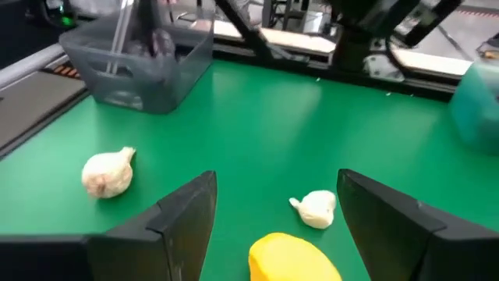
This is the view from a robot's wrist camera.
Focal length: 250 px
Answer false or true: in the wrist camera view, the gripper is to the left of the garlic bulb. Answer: true
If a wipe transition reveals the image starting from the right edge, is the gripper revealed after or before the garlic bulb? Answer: after
